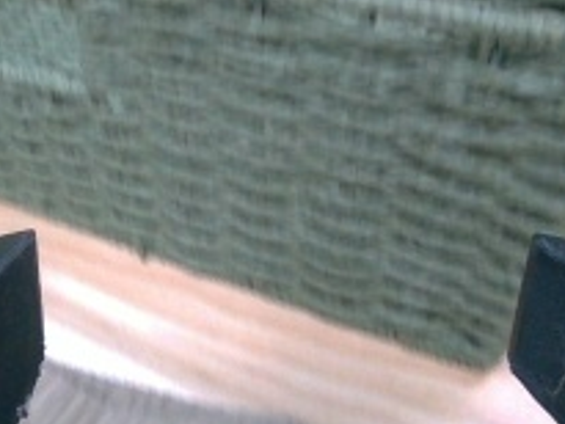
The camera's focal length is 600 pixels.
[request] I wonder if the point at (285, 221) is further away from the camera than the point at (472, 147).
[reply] yes
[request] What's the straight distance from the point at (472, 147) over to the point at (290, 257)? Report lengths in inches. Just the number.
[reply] 2.9
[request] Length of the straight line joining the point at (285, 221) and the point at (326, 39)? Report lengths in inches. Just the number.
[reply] 2.5
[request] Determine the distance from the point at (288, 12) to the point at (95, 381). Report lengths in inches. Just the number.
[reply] 5.2
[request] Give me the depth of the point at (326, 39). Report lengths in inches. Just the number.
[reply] 5.9
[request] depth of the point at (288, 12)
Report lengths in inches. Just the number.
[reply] 5.9
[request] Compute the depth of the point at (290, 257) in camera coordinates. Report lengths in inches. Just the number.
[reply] 8.0
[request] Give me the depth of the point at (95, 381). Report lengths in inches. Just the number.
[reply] 7.7
